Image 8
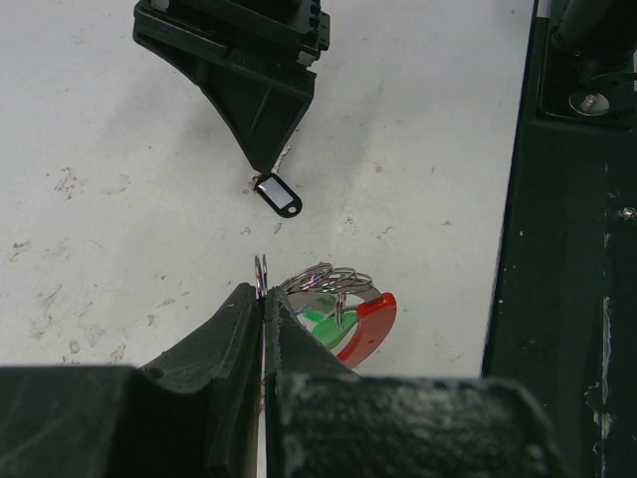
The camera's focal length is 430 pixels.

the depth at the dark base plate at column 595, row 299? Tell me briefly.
Looks like 0.295 m.
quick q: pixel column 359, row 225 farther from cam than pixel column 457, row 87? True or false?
false
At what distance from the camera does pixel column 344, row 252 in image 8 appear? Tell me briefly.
Roughly 0.316 m.
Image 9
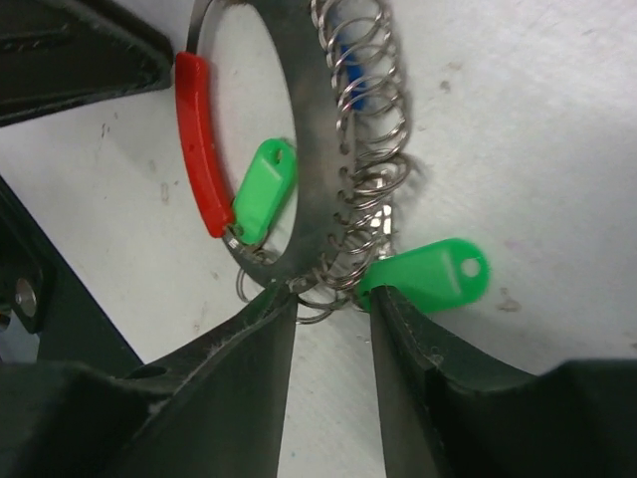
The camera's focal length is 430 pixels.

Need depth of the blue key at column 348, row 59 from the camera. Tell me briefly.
About 0.147 m from the camera.
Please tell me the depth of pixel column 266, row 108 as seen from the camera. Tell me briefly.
Depth: 0.178 m.
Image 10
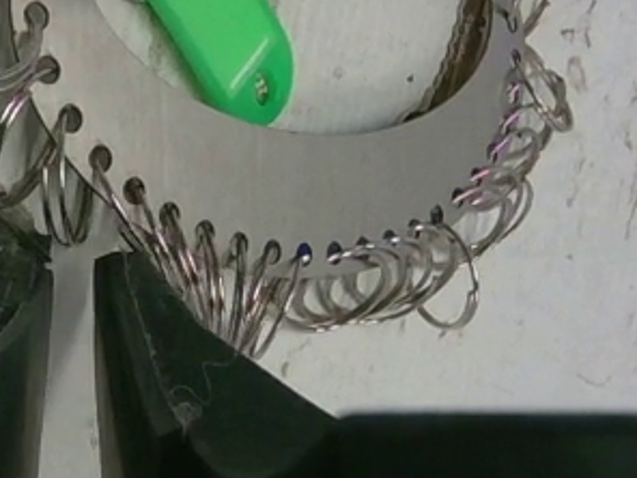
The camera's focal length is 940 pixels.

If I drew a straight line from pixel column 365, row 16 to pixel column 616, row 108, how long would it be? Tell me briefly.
Somewhere around 0.101 m.
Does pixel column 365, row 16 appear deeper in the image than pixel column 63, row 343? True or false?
true
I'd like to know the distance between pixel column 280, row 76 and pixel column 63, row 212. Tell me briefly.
Roughly 0.050 m.
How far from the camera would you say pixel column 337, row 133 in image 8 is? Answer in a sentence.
It's 0.376 m away.
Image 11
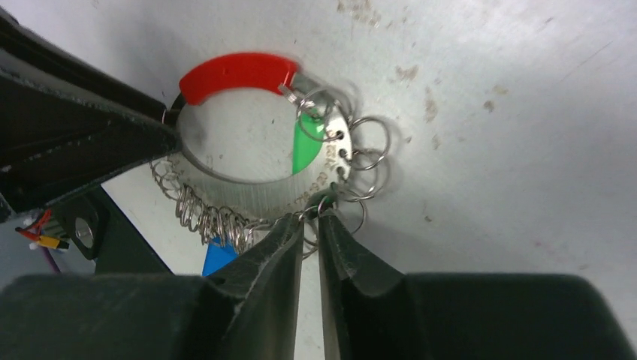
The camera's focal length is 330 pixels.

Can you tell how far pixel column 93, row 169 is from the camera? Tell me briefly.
Maybe 0.158 m.
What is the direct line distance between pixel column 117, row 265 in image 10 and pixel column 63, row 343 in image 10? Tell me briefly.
Straight line: 0.033 m.
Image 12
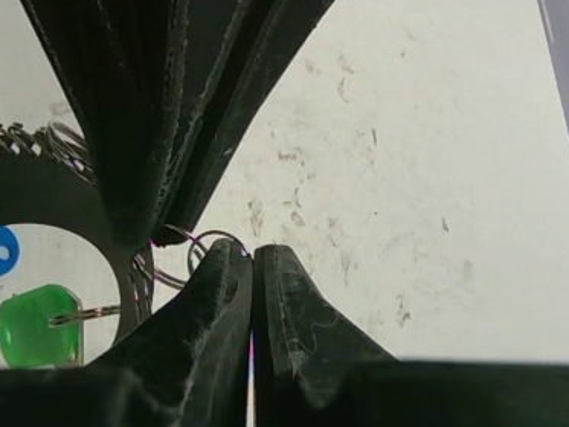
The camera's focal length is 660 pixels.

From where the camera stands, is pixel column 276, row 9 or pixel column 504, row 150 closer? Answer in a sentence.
It looks like pixel column 276, row 9 is nearer.
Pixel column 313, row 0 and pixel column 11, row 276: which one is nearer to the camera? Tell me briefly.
Pixel column 313, row 0, by the look of it.
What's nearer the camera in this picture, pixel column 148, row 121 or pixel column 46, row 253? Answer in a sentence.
That would be pixel column 148, row 121.
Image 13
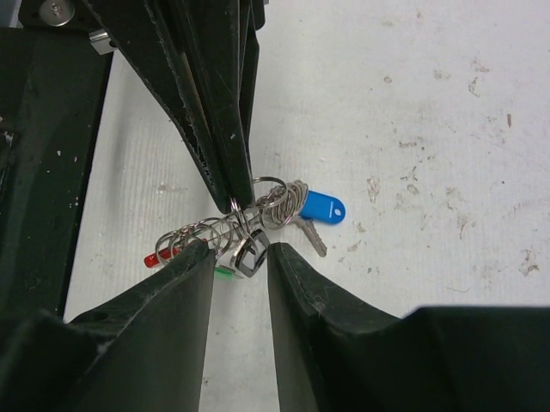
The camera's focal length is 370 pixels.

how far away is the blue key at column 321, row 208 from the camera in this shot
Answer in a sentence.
The blue key at column 321, row 208 sits about 0.287 m away.
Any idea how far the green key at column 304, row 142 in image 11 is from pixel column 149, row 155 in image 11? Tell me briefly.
Around 0.084 m.
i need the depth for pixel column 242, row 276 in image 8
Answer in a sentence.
Its depth is about 0.307 m.
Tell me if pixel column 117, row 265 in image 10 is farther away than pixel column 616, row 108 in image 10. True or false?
false
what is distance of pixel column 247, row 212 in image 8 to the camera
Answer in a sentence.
Pixel column 247, row 212 in image 8 sits about 0.335 m away.
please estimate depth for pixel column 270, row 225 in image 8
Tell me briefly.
Somewhere near 0.329 m.
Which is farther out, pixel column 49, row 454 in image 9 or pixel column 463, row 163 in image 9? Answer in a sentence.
I'd go with pixel column 463, row 163 in image 9.
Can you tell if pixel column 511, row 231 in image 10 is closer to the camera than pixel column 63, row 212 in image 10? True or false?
false
